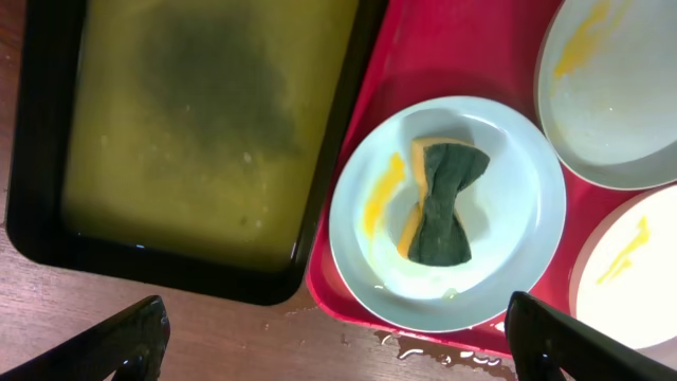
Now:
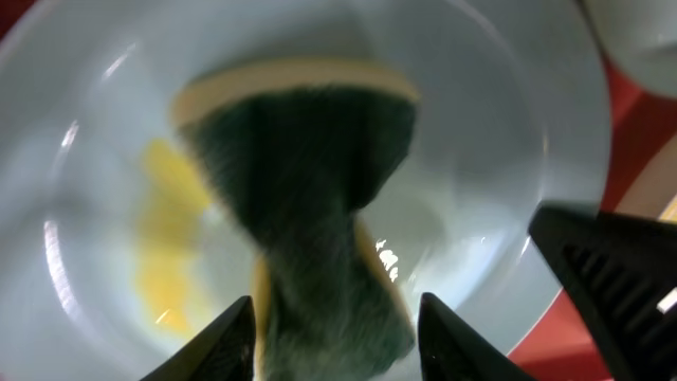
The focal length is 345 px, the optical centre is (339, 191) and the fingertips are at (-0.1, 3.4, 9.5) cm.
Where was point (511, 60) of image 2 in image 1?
[524, 157]
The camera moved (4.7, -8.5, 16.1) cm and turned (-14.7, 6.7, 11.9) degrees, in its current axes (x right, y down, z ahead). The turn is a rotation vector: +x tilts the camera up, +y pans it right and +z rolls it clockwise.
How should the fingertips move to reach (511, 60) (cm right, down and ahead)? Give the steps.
Match in image 1: (524, 157)
Lens distortion: too large to triangulate
Depth by eye ≈ 11.1 cm
Right of the camera = (x − centre x) × depth ÷ focal length = (511 − 339) × 11.1 ÷ 345 = 5.5 cm
Down from the camera = (y − centre y) × depth ÷ focal length = (60 − 191) × 11.1 ÷ 345 = -4.2 cm
Offset = (right, down, depth) − fingertips = (5.5, -4.2, 11.1) − (-0.1, 3.4, 9.5) = (5.6, -7.6, 1.6) cm
Between the fingers? no
